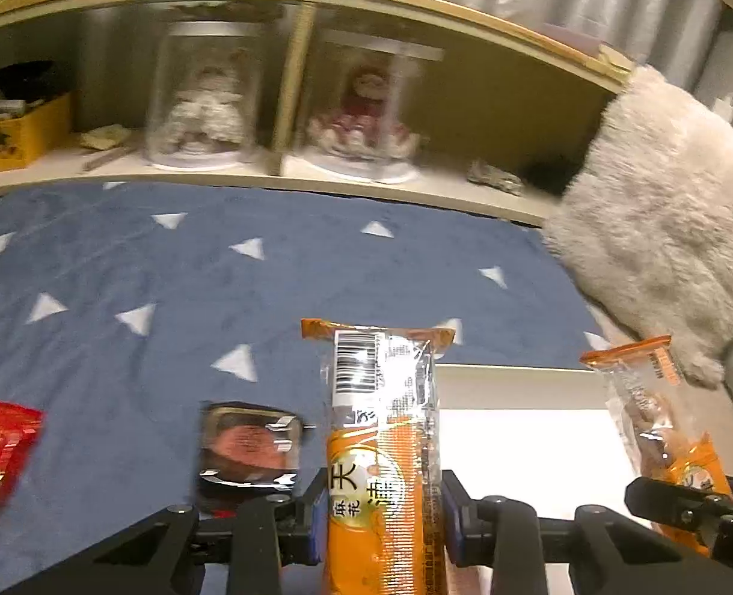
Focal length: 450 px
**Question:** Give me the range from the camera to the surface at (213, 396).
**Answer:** Maybe 0.335m.

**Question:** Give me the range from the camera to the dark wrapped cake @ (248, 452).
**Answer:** Maybe 0.284m.

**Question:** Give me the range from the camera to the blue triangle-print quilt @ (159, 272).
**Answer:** Maybe 0.418m.

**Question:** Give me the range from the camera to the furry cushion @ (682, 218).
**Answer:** Maybe 0.477m.

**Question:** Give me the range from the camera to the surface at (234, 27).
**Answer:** Maybe 0.494m.

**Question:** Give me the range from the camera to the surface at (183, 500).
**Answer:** Maybe 0.266m.

